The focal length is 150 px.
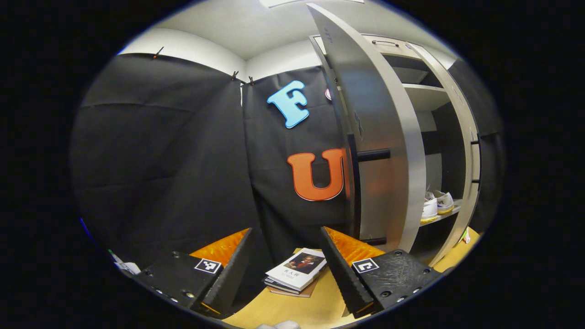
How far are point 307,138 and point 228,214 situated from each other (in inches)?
26.62

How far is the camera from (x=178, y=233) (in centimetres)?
45.5

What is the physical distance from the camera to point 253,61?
126.1cm

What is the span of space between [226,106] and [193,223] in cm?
75.5

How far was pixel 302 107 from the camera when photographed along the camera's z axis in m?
0.855

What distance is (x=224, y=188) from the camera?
71.1cm

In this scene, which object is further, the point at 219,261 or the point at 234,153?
the point at 234,153

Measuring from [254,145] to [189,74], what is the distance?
671 millimetres

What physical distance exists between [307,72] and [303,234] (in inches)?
49.67

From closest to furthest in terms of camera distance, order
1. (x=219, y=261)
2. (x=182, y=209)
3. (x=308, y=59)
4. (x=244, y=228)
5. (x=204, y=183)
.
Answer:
(x=219, y=261) → (x=182, y=209) → (x=204, y=183) → (x=244, y=228) → (x=308, y=59)

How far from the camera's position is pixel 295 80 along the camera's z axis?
83.9 cm

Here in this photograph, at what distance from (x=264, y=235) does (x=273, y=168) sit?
0.559m

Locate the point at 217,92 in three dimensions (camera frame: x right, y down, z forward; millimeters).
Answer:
(-440, -501, 687)

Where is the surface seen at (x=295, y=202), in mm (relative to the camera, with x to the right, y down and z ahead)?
(22, 254, 889)

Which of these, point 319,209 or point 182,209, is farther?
point 319,209

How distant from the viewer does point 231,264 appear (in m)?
0.067

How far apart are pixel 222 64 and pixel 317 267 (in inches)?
79.64

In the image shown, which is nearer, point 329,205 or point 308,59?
point 329,205

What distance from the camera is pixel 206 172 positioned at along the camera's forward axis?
2.083ft

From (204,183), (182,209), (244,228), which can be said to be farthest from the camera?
(244,228)

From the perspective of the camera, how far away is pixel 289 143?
88.8 cm

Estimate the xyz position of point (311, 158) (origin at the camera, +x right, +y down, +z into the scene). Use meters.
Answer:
(0.118, -0.055, 0.859)

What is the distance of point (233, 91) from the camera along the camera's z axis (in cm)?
79.2
